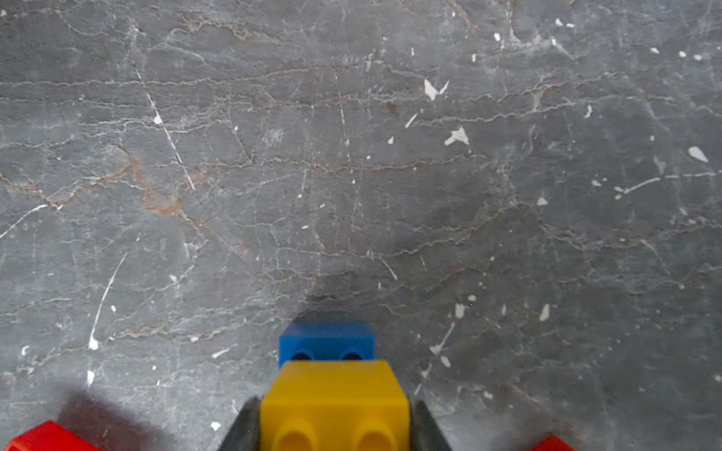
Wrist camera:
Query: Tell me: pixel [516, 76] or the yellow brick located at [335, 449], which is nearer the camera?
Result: The yellow brick located at [335, 449].
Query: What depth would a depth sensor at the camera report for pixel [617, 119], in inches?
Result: 7.3 inches.
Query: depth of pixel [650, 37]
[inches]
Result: 7.5 inches.
